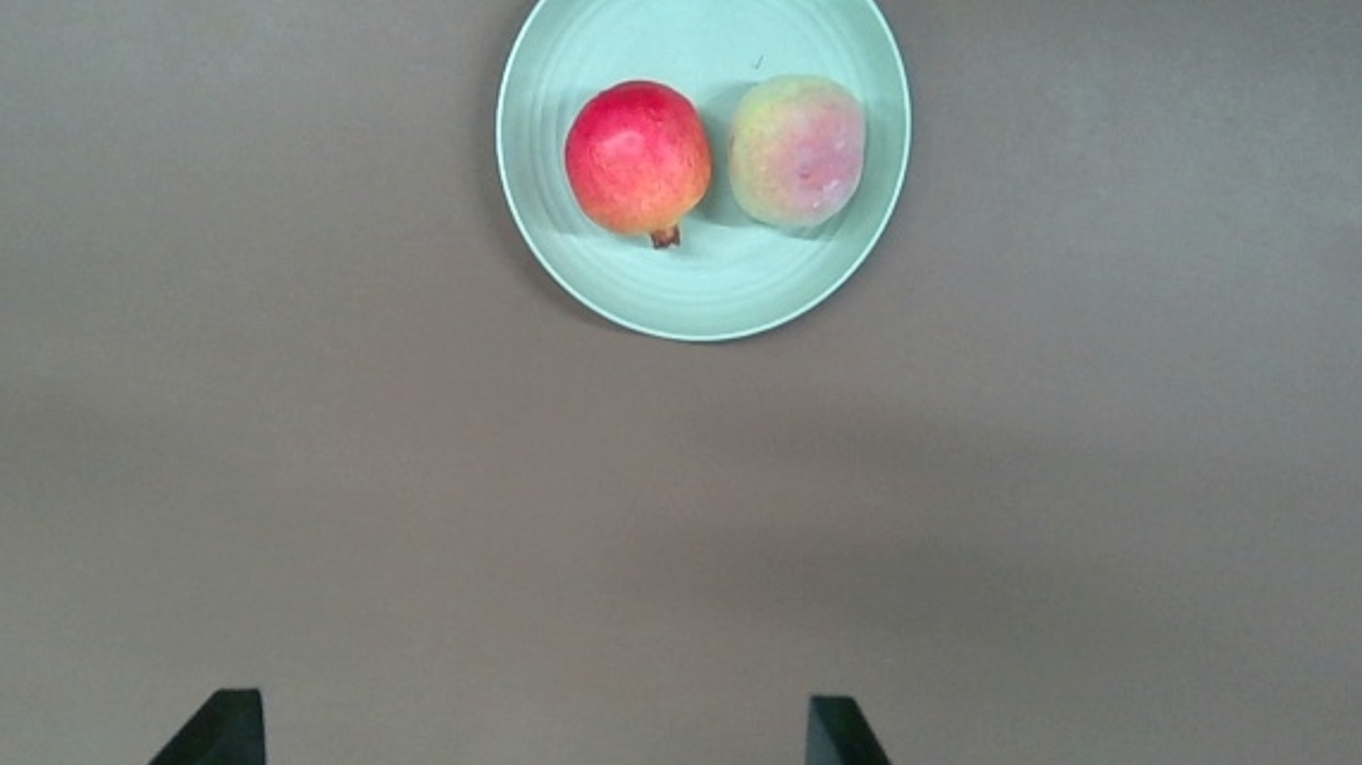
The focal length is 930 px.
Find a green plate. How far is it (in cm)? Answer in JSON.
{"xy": [707, 5], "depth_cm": 50.5}
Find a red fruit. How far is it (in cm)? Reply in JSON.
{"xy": [638, 148], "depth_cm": 45.1}
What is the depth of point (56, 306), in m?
0.543
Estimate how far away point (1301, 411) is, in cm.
56.4
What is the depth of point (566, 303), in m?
0.545
